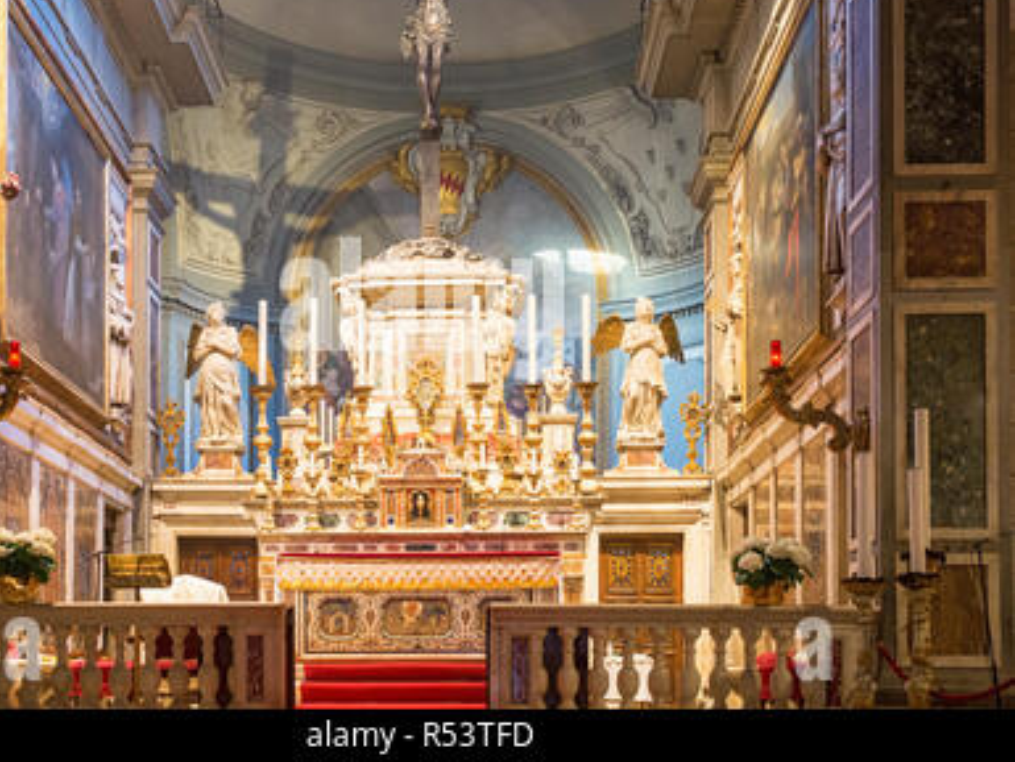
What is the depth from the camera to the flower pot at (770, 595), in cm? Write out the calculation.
Edges: (741, 596), (791, 592)
True size across the line of sight ≈ 26.8 cm
Size in pixels = √((791 - 741)² + (596 - 592)²) = 50 px
Focal length ≈ 1900 px
Distance = focal length × true size / size in pixels = 1900 × 26.8 / 50 = 1018.4 cm
